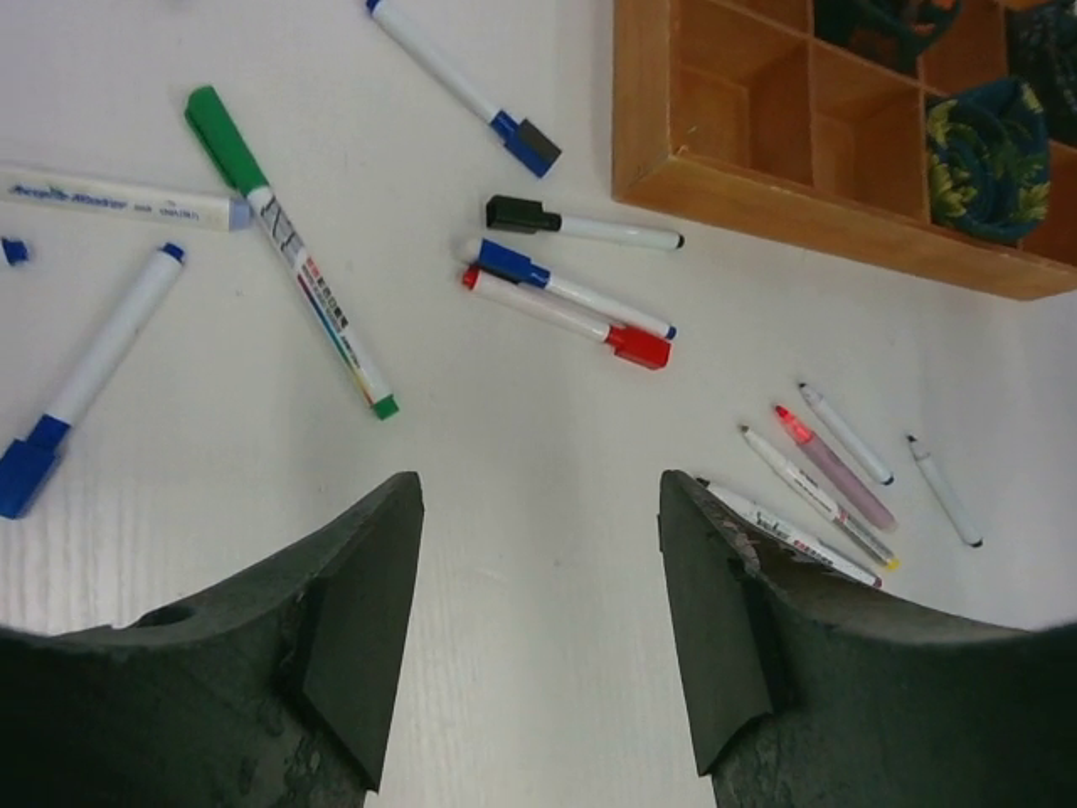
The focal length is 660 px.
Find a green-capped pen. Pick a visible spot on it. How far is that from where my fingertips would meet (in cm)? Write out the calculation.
Where the fingertips would meet: pixel (538, 487), depth ≈ 14.9 cm
Green-capped pen: pixel (207, 116), depth ≈ 24.0 cm
Ahead = object depth - fingertip depth = 24.0 - 14.9 = 9.1 cm
Right of the fingertips ≈ -12.3 cm
Down from the fingertips ≈ -12.5 cm
Straight-line distance = √(ahead² + right² + down²) = √(9.1² + (-12.3)² + (-12.5)²) = 19.8 cm
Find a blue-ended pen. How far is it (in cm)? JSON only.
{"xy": [483, 253], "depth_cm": 27.8}
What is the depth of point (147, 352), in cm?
23.1
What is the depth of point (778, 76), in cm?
34.8
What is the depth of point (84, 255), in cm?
22.6
